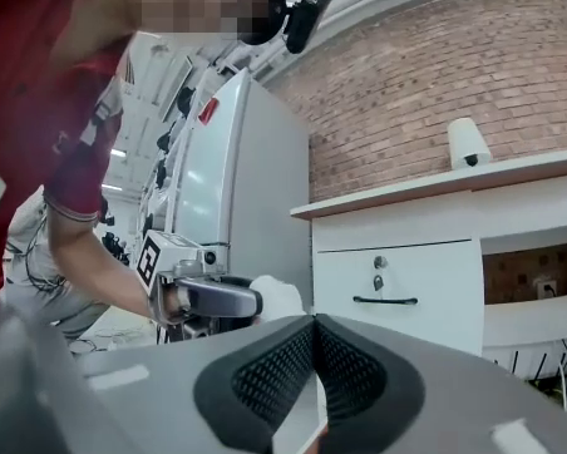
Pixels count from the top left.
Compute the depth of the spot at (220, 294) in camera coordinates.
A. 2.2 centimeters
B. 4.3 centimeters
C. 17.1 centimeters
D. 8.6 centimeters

C

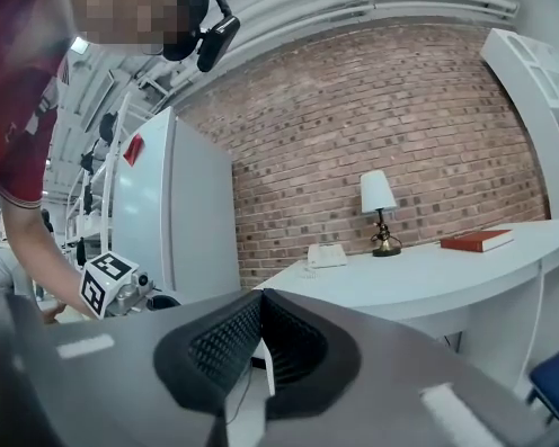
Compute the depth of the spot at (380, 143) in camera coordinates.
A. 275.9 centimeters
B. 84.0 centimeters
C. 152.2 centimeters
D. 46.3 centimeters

B

